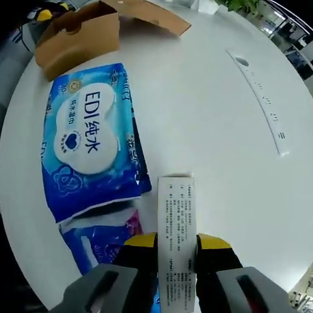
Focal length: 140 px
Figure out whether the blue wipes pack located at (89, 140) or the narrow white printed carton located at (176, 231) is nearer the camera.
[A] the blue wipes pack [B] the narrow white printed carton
B
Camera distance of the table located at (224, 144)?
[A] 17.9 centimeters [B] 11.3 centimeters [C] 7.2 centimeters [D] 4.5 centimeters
A
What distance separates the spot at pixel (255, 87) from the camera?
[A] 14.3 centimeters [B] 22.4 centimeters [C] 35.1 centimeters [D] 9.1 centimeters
B
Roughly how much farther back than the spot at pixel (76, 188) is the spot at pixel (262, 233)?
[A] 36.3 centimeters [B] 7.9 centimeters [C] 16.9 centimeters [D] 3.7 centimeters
D
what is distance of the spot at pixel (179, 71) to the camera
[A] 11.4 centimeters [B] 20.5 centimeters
B
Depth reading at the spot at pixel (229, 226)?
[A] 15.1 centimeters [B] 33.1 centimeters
A
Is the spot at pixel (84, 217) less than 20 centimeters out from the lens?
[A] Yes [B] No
A
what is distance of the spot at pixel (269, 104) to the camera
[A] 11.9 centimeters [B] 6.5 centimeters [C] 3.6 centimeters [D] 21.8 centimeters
D
